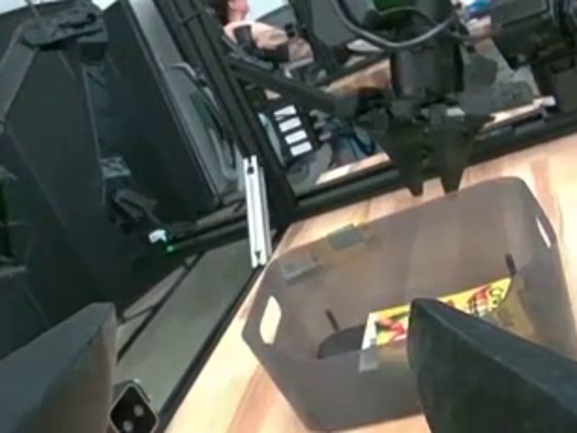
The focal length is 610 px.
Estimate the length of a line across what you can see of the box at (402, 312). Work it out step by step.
Actual size ≈ 18.2 cm
Endpoints: (259, 359), (560, 262)
Apparent size = √((560 − 259)² + (359 − 262)²) = 316 px
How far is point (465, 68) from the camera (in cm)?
48.5
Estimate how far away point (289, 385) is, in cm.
38.1
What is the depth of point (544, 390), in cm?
7.4
